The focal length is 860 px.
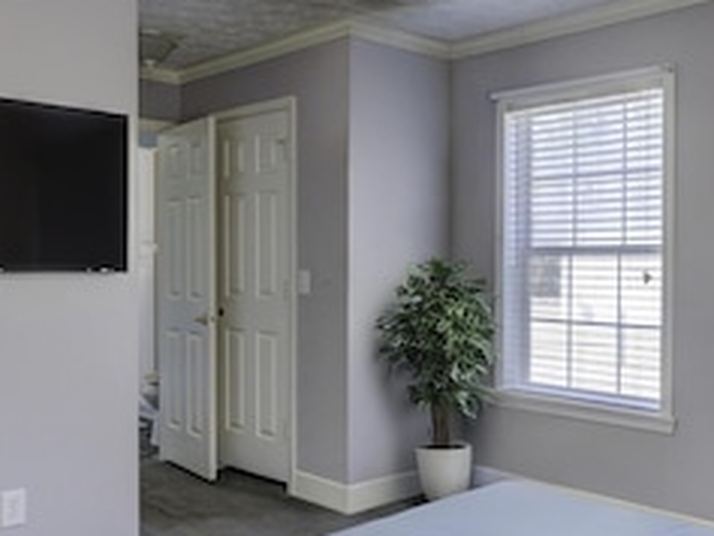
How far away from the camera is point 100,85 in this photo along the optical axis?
3552 mm

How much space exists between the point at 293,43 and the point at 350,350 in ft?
5.56

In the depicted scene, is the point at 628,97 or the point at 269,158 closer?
the point at 628,97

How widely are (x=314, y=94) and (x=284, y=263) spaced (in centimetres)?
94

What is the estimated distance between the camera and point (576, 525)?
225 centimetres

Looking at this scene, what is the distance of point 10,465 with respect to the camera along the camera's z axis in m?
3.33

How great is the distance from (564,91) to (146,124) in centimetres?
282

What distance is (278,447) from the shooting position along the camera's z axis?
4.90 metres

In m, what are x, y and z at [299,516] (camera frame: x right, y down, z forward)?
(-0.27, 1.25, 4.36)

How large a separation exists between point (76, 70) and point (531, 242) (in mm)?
2318

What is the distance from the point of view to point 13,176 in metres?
3.30

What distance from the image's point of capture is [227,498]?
15.5ft

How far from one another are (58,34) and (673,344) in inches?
113

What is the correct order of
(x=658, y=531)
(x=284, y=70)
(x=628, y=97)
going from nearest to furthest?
(x=658, y=531) → (x=628, y=97) → (x=284, y=70)

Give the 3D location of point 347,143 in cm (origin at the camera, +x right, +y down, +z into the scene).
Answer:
(-2, -63, 443)

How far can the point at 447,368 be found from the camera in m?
4.33

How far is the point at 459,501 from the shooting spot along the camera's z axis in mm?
2502

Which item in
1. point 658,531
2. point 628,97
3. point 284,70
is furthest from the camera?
point 284,70

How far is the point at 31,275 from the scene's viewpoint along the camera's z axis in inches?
133

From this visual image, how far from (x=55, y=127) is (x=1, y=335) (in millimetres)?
800

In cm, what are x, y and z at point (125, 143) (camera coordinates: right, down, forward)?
(-91, -50, 359)

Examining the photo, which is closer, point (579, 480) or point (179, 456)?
point (579, 480)
